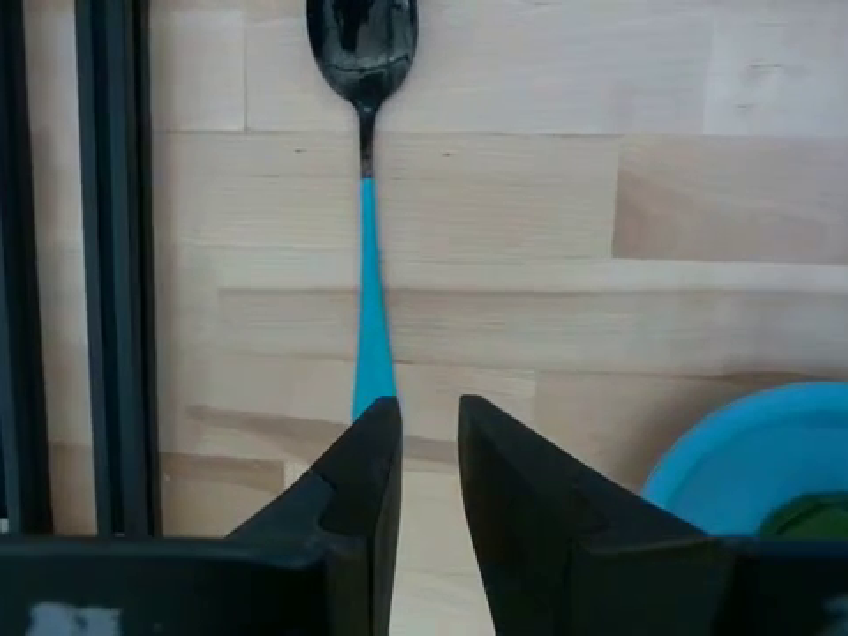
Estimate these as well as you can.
the spoon at 368,265 left-right relation to gripper	Left
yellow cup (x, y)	Not in view
